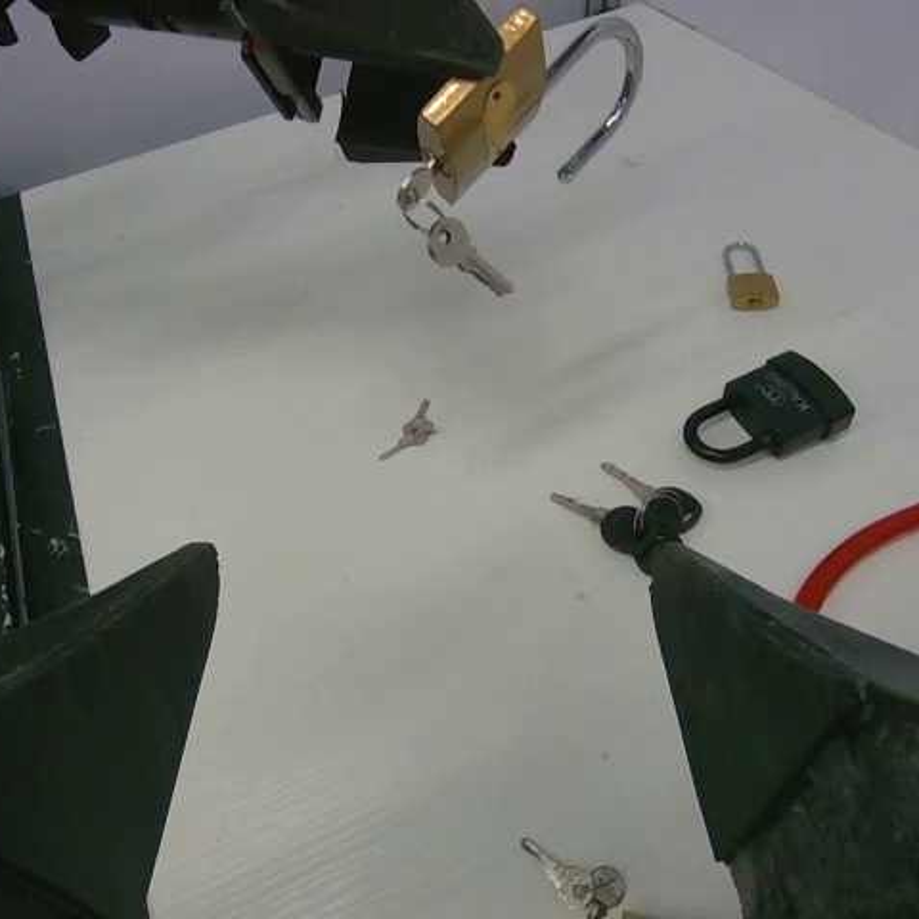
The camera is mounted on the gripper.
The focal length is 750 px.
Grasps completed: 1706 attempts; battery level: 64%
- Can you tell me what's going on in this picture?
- A dark gripper holds an open brass padlock with keys hanging from it, above a white surface where other padlocks and keys are lying.
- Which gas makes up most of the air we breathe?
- Nitrogen
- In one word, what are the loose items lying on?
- Table
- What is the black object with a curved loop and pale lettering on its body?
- A black padlock
- Distance, please: fingertips to the small brass padlock at 751,288. Give it in cm.
- 43.6 centimeters
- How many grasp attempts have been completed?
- 1706 grasp attempts have been completed.
